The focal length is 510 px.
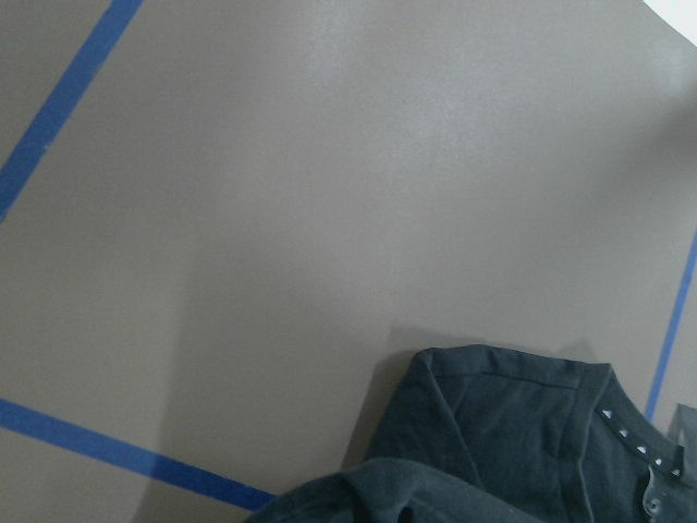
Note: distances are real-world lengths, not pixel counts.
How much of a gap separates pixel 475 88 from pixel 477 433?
0.200 metres

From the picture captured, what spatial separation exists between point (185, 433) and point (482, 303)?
0.577ft

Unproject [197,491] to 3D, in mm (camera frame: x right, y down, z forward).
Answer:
(-68, 102, 227)

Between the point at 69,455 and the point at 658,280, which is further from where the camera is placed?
the point at 658,280

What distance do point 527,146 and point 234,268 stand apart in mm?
198

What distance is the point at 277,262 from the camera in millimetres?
246

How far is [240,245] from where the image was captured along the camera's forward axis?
0.239 m

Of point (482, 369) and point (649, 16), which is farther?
point (649, 16)

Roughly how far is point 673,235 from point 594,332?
0.109 metres

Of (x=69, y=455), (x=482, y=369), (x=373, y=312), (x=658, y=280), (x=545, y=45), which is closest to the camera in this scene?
(x=69, y=455)

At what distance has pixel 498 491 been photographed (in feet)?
0.956

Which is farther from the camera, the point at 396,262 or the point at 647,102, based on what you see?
the point at 647,102

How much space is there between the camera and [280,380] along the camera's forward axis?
0.804ft

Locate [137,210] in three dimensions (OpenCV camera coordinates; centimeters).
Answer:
(-9.2, -2.3, 22.1)

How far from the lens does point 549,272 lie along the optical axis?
321mm

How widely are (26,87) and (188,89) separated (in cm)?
6.4

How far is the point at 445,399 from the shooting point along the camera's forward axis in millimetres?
276

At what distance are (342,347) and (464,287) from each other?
83mm

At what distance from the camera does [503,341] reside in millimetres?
303

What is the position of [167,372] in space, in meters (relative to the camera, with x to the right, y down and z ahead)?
(-0.080, 0.048, 0.224)

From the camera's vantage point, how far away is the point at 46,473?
20.3 cm

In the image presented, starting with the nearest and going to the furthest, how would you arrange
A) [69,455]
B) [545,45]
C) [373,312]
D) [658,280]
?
1. [69,455]
2. [373,312]
3. [545,45]
4. [658,280]

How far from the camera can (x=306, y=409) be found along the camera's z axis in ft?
0.820
